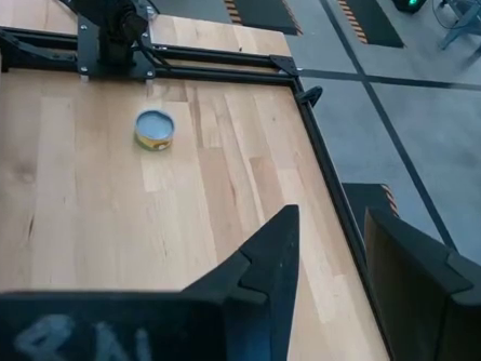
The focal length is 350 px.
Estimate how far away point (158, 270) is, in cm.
49.7
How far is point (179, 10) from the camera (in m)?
2.134
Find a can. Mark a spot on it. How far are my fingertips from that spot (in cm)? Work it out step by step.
Where the fingertips would meet: at (328, 222), depth: about 10.9 cm
Can: at (155, 128), depth: about 58.4 cm
Ahead = object depth - fingertip depth = 58.4 - 10.9 = 47.5 cm
Right of the fingertips: about -24.4 cm
Down from the fingertips: about -7.7 cm
Total distance = sqrt(ahead^2 + right^2 + down^2) = sqrt(47.5^2 + (-24.4)^2 + (-7.7)^2) = 54.0 cm
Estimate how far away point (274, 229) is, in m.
0.085
